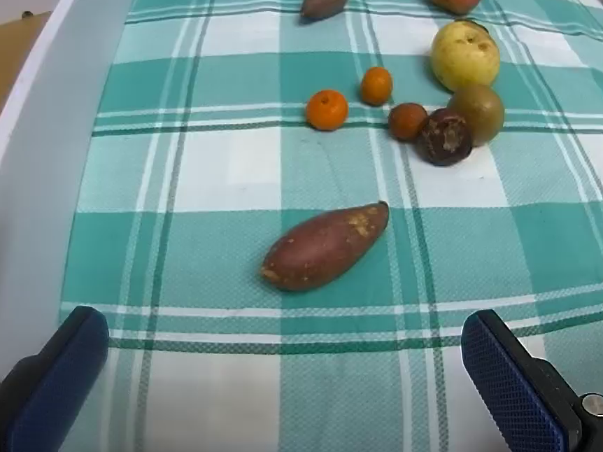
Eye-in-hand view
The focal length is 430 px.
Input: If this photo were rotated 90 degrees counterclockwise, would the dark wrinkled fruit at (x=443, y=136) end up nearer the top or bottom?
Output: Top.
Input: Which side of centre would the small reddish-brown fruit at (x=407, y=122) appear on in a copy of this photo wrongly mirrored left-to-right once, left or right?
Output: Left.
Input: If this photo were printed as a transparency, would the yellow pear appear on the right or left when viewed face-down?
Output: Left.
